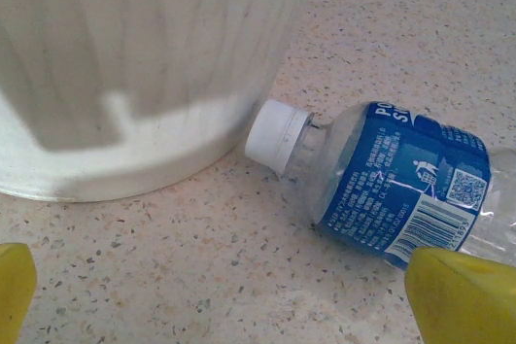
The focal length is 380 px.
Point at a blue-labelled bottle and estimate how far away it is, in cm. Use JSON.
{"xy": [394, 181], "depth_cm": 13.9}
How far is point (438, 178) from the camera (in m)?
0.136
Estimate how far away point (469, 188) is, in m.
0.134
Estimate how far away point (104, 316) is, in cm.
14.8
